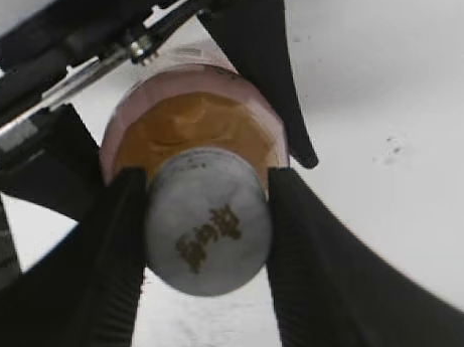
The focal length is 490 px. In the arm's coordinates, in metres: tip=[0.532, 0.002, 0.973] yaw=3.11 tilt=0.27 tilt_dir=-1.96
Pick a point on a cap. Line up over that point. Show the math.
Cap: at (208, 224)
Going straight down, the gripper lands at: (209, 207)
Gap right in the picture ≈ -0.002 m
Gap up in the picture ≈ 0.002 m
Picture right, in the arm's axes = (cos(yaw), sin(yaw)) = (cos(3.11), sin(3.11)) = (-1.000, 0.032)
Picture up, in the arm's axes = (-sin(yaw), cos(yaw)) = (-0.032, -1.000)
Move = gap right · picture right + gap up · picture up = -0.002 · (-1.000, 0.032) + 0.002 · (-0.032, -1.000) = (0.002, -0.002) m
New position = tip + move = (0.532, 0.002) + (0.002, -0.002) = (0.534, 0.000) m
Distance to move = √(0.002² + (-0.002)²) = 0.003 m
Lined up before moving (within 0.02 m)? 0.003 < 0.02, so yes
